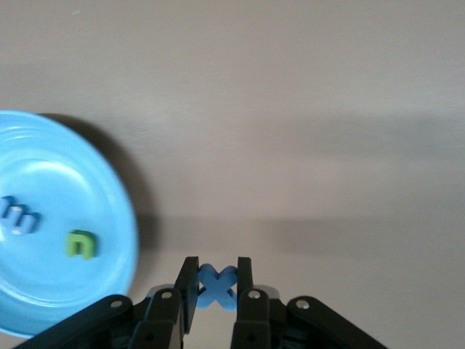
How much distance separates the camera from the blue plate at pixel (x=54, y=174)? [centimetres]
24.4
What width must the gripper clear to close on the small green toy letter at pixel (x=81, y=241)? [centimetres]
2.4
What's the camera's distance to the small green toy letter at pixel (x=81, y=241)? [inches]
9.6
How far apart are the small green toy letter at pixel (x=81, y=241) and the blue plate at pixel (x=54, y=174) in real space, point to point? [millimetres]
64
